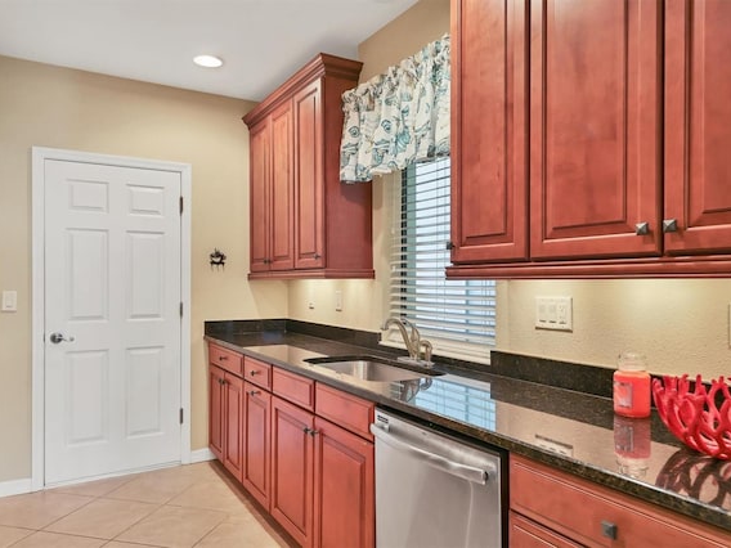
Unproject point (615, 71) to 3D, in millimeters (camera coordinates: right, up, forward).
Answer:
(647, 524, 1400)

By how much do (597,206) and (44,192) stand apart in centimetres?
327

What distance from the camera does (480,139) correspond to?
1821 mm

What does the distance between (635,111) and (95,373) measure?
11.3 ft

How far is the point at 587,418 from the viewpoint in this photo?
1540mm

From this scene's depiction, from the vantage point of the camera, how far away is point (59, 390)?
3.43 metres

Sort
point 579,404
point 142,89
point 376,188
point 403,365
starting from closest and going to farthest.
point 579,404, point 403,365, point 376,188, point 142,89

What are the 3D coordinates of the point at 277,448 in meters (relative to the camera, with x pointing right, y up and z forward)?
(-0.44, -0.88, 2.73)

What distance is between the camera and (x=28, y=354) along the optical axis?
3341 mm

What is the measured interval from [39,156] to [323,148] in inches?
72.0

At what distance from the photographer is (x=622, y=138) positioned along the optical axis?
4.53 feet

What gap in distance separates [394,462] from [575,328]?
781mm

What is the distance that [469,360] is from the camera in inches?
94.4

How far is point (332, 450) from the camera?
222cm

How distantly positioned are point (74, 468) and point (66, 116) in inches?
88.7

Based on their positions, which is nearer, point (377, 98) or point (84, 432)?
point (377, 98)

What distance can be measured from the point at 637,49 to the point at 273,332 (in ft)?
10.6

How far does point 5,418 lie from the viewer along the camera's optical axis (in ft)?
10.8

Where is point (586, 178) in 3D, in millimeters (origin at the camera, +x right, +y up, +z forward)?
(602, 262, 1478)

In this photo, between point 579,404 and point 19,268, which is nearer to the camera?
point 579,404

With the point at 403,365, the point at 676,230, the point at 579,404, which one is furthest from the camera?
the point at 403,365

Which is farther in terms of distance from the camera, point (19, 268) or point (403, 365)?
point (19, 268)

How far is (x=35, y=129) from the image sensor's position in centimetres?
337
